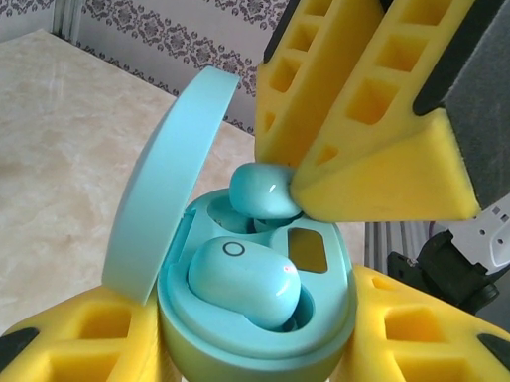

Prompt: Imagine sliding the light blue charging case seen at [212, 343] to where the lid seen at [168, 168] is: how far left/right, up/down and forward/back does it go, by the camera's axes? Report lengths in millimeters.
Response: left 7 / up 29 / back 0

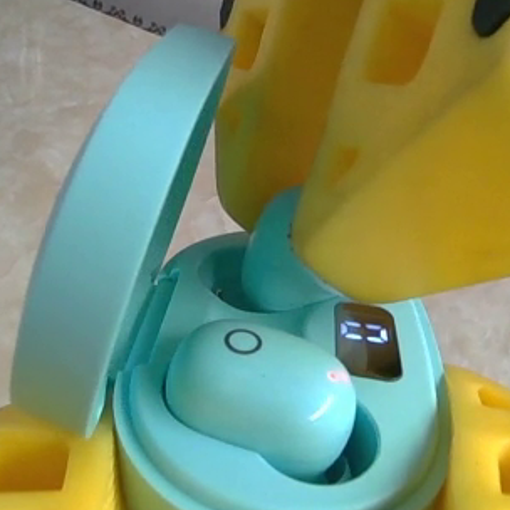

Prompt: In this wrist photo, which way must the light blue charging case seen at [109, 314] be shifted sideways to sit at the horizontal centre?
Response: right

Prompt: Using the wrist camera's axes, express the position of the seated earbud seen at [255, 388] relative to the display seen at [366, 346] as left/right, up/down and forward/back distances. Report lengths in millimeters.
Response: left 14 / down 1 / back 15

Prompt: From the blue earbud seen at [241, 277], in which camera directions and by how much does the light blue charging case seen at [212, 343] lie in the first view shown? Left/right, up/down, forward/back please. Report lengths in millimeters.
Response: left 5 / down 9 / back 5

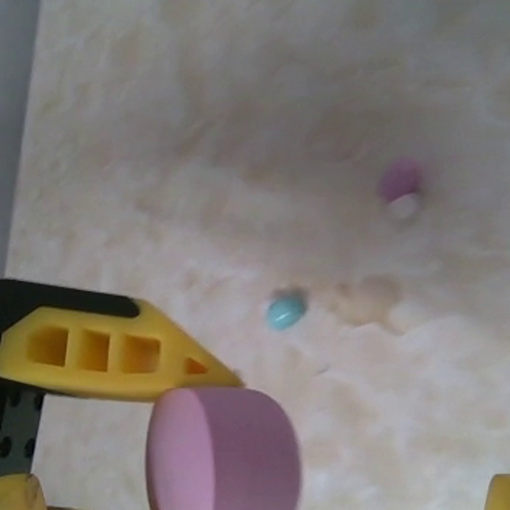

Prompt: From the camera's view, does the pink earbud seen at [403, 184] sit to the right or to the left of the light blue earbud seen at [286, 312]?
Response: right

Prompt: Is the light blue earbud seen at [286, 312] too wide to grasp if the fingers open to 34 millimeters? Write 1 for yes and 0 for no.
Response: 0

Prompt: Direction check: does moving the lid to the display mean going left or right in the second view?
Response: right

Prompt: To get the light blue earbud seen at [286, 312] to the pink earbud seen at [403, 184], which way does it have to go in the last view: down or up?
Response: up

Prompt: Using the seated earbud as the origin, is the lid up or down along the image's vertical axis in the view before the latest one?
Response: up

